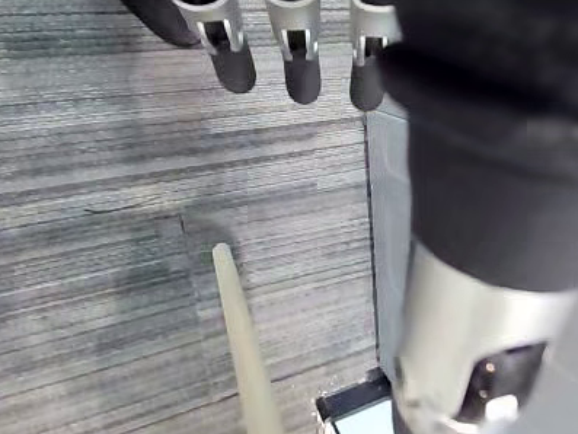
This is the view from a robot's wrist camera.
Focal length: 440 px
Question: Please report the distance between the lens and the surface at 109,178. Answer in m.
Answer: About 0.547 m.

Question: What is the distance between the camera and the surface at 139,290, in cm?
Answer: About 59.6 cm.

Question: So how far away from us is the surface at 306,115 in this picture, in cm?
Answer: About 57.9 cm.

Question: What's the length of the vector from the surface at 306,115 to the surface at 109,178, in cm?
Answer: About 24.8 cm.

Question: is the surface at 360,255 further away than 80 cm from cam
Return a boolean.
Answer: False

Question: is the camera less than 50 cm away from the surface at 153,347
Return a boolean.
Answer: False

